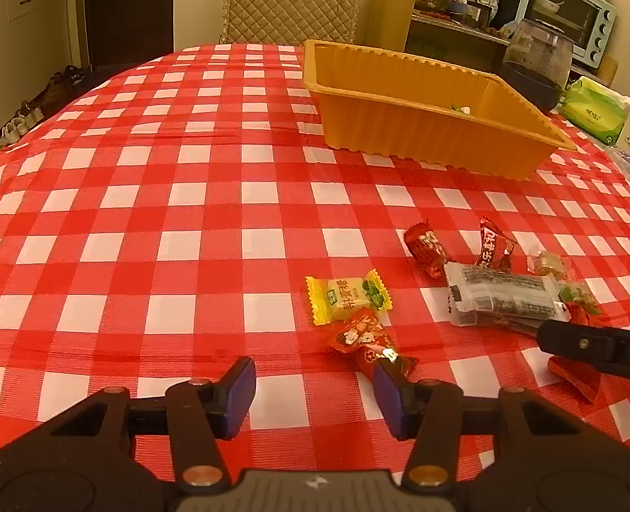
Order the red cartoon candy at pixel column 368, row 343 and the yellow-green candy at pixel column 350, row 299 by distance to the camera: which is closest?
The red cartoon candy
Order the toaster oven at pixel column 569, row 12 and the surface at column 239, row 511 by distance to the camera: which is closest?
The surface at column 239, row 511
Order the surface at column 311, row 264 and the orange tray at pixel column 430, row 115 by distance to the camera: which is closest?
The surface at column 311, row 264
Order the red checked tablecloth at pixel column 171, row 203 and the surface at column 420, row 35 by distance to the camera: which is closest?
The red checked tablecloth at pixel column 171, row 203
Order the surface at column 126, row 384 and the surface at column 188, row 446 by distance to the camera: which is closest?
The surface at column 188, row 446
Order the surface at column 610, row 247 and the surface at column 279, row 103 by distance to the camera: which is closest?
The surface at column 610, row 247
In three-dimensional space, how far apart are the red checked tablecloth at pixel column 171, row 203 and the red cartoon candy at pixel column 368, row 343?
17.9 cm
